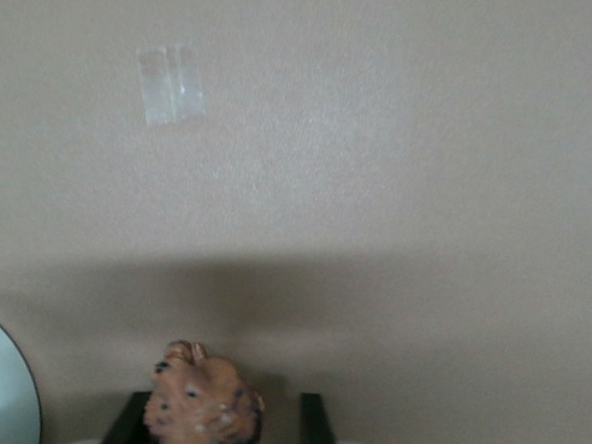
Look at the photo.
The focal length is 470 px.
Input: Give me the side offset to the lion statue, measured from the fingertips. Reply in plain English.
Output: Should be 0.3 cm to the left.
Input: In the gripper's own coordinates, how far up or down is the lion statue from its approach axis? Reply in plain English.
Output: Shift 2.4 cm up to line up.
